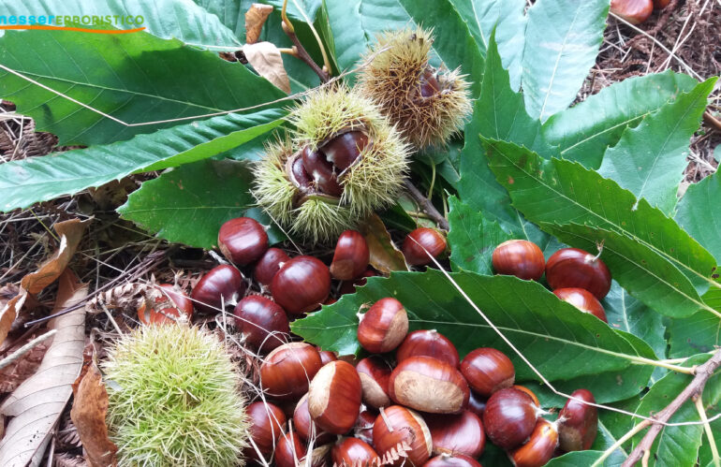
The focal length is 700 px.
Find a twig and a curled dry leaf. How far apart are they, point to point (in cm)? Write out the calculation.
Twig: at (426, 205), depth ≈ 32.6 cm
Curled dry leaf: at (268, 64), depth ≈ 31.7 cm
Difference in the image plane ≈ 9.7 cm
Depth difference = 32.6 - 31.7 = 0.9 cm
Total distance = √(difference in the image plane² + depth difference²) = √(9.7² + 0.9²) = 9.7 cm
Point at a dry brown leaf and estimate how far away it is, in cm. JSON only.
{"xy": [381, 246], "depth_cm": 31.3}
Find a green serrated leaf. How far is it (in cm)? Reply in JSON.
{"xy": [513, 314], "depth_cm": 26.9}
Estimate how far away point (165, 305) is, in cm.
29.3
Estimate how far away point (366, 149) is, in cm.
29.3
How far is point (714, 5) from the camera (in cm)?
40.4
